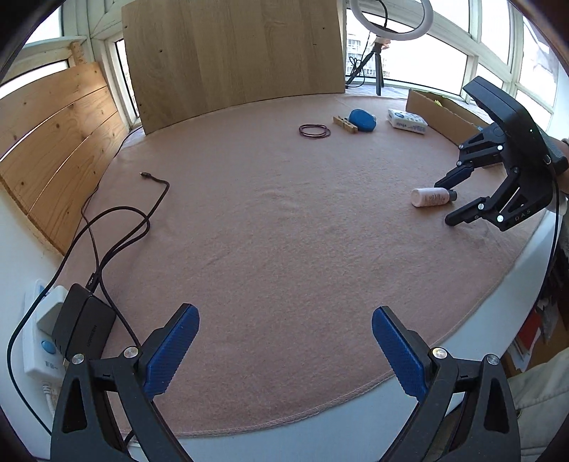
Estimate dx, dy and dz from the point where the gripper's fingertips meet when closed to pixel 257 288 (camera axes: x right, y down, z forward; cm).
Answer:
(-2.2, 0.2, 3.8)

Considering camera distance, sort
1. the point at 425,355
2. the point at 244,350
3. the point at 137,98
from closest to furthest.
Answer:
1. the point at 425,355
2. the point at 244,350
3. the point at 137,98

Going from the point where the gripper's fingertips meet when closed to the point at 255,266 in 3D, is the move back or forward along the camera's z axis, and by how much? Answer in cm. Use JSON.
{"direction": "forward", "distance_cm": 5.1}

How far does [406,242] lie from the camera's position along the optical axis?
0.612 ft

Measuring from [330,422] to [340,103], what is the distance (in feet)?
1.846

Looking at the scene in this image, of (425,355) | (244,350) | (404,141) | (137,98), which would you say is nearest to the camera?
(425,355)

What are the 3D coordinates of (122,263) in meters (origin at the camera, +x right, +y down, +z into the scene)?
(-0.175, 0.023, 0.189)

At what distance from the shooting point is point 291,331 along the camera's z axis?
0.484 feet

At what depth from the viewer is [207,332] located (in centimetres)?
14.8

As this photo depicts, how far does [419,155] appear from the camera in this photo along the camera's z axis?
284mm

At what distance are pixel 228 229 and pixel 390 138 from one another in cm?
30.8

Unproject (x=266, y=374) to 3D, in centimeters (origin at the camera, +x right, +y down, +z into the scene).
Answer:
(-1.2, 9.0, 12.9)

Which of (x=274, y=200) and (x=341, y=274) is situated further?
(x=274, y=200)

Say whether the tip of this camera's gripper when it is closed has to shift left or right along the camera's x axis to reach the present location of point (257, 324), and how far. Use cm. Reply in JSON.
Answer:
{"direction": "left", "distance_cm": 2.0}

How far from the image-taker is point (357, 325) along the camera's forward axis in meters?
0.146

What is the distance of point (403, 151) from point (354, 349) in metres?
0.298

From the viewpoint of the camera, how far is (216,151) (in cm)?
30.7

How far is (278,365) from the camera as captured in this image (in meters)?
0.133

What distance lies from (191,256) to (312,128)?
285 mm

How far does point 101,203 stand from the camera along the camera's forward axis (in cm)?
26.2

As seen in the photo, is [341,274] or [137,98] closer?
[341,274]

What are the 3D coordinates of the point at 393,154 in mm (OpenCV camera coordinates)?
(162, -131, 281)

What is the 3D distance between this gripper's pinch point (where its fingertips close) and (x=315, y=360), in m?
0.050

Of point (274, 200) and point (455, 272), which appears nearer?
point (455, 272)

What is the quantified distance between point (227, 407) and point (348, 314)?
0.111 meters

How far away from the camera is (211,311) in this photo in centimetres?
15.8
